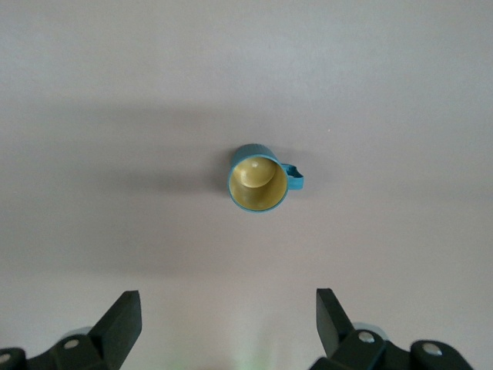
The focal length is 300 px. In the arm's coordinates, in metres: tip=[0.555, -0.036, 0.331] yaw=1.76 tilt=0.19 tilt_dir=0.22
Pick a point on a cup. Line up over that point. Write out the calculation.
Cup: pixel (260, 180)
Spot straight below the gripper: (238, 161)
Error right in the picture ≈ 0.036 m
Error up in the picture ≈ -0.031 m
Picture right, in the arm's axes = (cos(yaw), sin(yaw)) = (cos(1.76), sin(1.76)) = (-0.188, 0.982)
Picture up, in the arm's axes = (-sin(yaw), cos(yaw)) = (-0.982, -0.188)
Move = error right × picture right + error up × picture up = 0.036 × (-0.188, 0.982) + (-0.031) × (-0.982, -0.188) = (0.024, 0.041) m
New position = tip + move = (0.555, -0.036) + (0.024, 0.041) = (0.579, 0.005) m
Length of the move = √(0.024² + 0.041²) = 0.048 m
Already lined up (within 0.02 m)? 0.048 ≥ 0.02, so no
